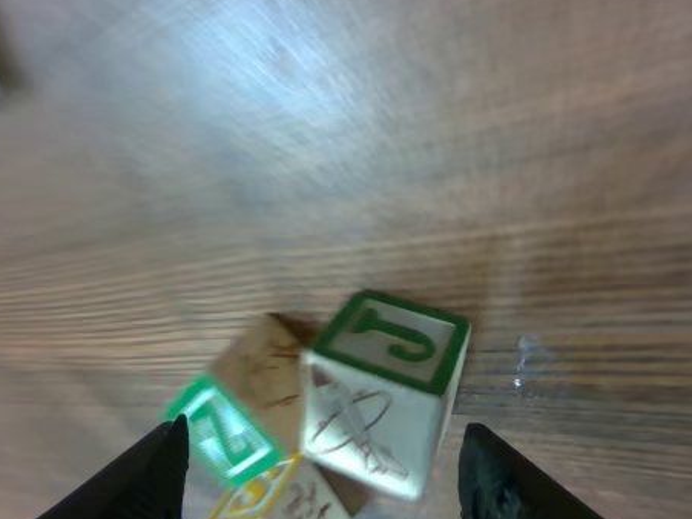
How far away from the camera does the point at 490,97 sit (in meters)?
0.101

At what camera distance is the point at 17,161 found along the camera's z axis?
6.75 inches

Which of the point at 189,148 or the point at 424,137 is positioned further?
the point at 189,148

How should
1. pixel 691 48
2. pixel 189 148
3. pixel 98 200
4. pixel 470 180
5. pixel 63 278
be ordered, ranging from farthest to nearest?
pixel 63 278 > pixel 98 200 > pixel 189 148 > pixel 470 180 > pixel 691 48

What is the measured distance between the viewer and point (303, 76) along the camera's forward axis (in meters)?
0.116

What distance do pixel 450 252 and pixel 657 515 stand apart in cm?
8.1

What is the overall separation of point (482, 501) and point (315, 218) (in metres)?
0.075

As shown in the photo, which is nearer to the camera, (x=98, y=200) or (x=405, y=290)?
(x=405, y=290)

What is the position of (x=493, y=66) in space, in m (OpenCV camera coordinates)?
(0.029, -0.038, 0.099)

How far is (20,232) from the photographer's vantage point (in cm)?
18.7

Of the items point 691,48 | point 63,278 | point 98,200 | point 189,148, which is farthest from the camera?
point 63,278

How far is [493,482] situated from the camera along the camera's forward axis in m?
0.078

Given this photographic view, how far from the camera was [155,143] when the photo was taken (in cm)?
14.2

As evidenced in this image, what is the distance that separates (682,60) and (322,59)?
0.224 feet

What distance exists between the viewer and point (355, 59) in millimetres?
109

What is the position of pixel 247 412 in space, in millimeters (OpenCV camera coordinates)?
(-25, 38, 122)

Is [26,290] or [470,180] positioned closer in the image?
[470,180]

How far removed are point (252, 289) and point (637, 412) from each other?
4.04 inches

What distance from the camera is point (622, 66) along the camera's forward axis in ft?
0.297

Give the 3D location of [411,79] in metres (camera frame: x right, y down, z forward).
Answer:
(0.014, -0.038, 0.106)

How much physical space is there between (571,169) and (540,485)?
0.061 m

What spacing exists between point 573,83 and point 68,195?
156 millimetres

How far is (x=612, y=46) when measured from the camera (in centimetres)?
9.0
